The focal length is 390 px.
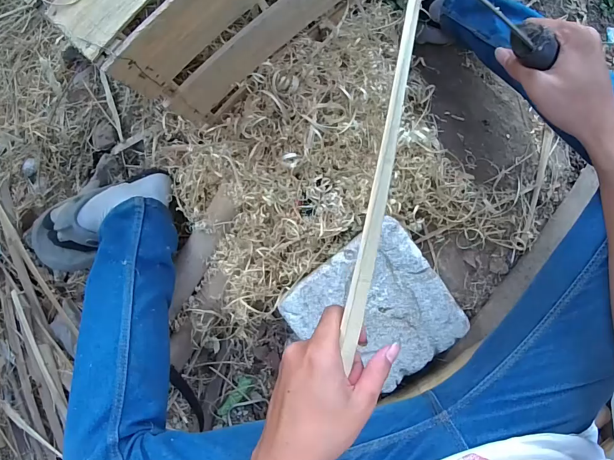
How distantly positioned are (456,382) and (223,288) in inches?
13.69

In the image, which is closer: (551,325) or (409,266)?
(551,325)

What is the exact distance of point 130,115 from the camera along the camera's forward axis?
0.61 meters

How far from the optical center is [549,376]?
1.034 feet

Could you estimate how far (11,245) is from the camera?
630 millimetres

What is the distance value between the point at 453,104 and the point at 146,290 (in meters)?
0.53

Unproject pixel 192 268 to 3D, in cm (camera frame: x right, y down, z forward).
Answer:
(-17.2, 5.5, 55.5)

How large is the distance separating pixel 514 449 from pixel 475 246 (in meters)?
0.34

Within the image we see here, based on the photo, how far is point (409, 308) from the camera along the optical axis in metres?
0.48

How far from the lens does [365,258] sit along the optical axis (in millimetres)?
287

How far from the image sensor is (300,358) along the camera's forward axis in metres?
0.26

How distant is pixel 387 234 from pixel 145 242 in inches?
12.42

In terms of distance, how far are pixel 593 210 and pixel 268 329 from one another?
485mm

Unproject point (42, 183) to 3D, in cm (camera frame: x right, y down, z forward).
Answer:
(-52.5, -11.0, 63.2)

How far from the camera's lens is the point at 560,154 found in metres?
0.55

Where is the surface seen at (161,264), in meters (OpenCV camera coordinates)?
(-0.196, 0.044, 0.492)

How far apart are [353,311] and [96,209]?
43.2cm

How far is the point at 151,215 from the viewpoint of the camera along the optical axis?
503mm

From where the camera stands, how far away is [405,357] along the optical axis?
48.3 cm
